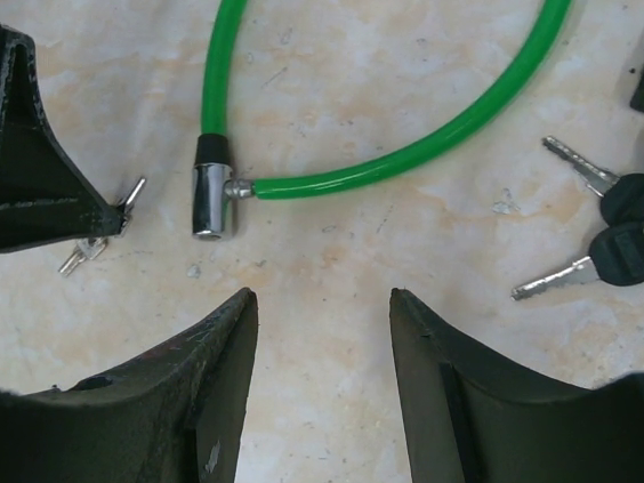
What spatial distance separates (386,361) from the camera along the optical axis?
21.8cm

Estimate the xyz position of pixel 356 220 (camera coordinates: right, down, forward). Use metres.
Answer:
(0.018, -0.011, 0.231)

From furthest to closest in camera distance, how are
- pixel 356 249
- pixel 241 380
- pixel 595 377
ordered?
pixel 356 249 > pixel 595 377 > pixel 241 380

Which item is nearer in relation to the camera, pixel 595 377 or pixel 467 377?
pixel 467 377

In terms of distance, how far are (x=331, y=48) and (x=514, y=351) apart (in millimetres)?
183

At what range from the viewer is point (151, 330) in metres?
0.267

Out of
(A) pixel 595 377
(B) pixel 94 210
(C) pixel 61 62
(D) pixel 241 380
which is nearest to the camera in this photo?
(D) pixel 241 380

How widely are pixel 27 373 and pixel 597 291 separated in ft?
1.103

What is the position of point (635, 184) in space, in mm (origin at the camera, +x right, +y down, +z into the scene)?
(132, -24, 181)

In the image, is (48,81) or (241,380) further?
(48,81)

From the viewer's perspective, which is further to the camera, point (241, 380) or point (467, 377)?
point (241, 380)

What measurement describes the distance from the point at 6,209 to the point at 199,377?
189mm

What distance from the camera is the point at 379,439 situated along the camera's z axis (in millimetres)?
215

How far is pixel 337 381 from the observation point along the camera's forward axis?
0.225 meters

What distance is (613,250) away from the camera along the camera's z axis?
0.179 meters

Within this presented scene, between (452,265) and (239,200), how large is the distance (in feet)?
0.403

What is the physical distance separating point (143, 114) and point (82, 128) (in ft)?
0.165

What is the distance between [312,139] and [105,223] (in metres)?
0.132

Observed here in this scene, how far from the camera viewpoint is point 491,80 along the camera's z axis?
0.214 metres

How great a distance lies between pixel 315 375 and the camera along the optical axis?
229 mm

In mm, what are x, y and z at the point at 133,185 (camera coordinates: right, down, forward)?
(-118, -35, 284)

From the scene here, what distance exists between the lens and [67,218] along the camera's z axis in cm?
24.6

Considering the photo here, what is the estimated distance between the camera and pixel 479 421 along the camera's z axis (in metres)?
0.063
